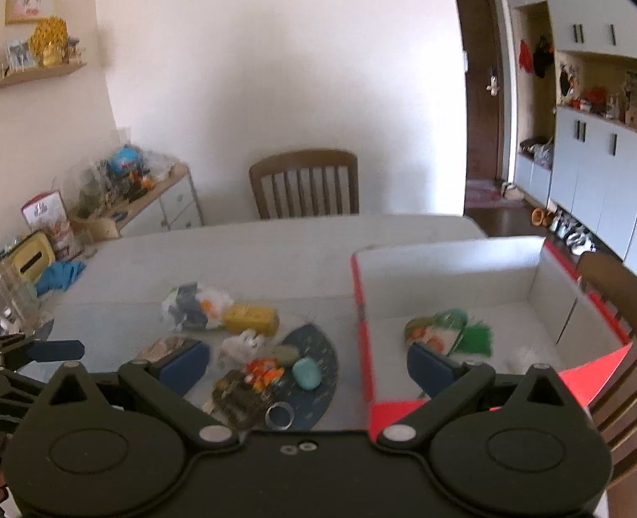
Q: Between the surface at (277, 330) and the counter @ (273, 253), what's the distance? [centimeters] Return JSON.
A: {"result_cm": 21.8}
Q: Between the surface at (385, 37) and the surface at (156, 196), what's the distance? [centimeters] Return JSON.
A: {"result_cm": 111.6}
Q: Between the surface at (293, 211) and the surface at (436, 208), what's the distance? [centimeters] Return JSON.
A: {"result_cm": 68.1}
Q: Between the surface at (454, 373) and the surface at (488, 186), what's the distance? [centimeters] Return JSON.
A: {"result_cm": 319.6}
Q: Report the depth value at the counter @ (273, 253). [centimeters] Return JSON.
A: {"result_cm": 61.5}
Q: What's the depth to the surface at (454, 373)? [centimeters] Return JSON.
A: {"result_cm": 8.9}
